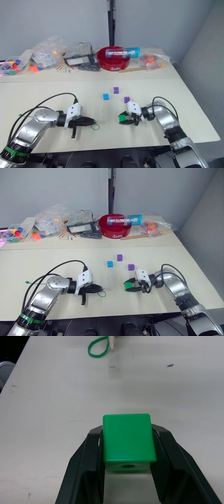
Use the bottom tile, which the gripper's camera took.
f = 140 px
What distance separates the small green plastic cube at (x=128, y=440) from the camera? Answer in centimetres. That's 7.4 centimetres.
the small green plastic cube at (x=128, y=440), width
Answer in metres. 0.027 metres, roughly.
